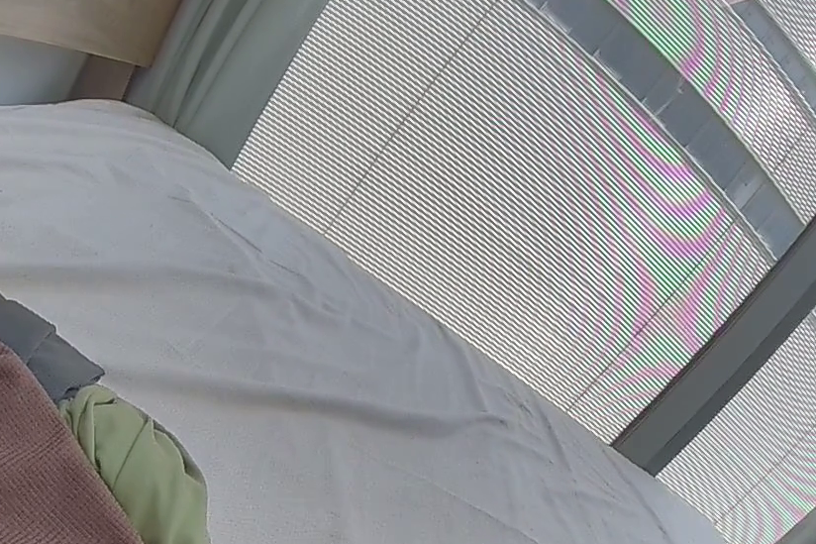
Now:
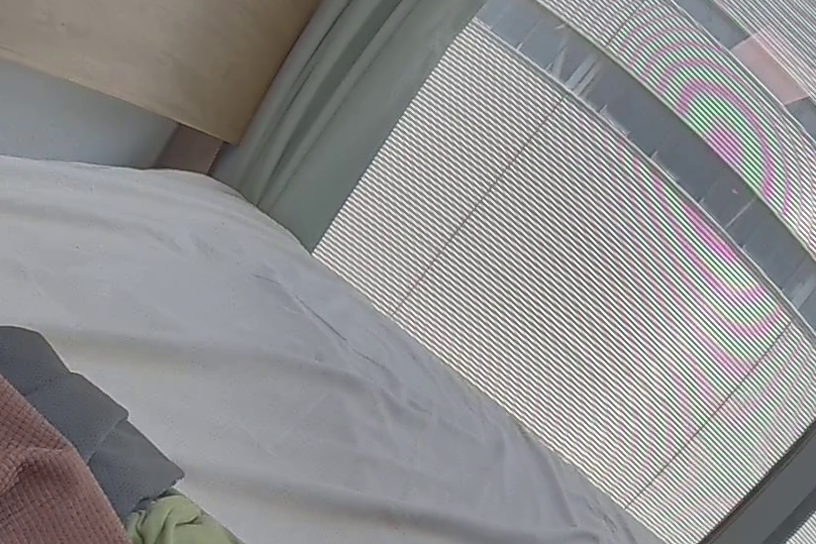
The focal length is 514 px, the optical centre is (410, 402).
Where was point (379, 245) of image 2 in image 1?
[298, 155]
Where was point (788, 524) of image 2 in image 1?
[707, 411]
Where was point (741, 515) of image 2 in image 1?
[663, 403]
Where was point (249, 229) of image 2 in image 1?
[165, 150]
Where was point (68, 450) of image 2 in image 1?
[11, 354]
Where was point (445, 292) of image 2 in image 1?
[365, 198]
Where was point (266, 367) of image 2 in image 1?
[181, 280]
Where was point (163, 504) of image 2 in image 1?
[85, 391]
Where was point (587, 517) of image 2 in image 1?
[501, 403]
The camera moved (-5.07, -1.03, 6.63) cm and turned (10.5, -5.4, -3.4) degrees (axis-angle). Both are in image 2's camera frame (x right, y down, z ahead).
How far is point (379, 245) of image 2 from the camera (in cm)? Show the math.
In image 1: (298, 155)
Lens distortion: too large to triangulate
Depth by eye ≈ 111.8 cm
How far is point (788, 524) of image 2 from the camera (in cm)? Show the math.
In image 1: (707, 411)
Lens distortion: too large to triangulate
Depth by eye ≈ 115.9 cm
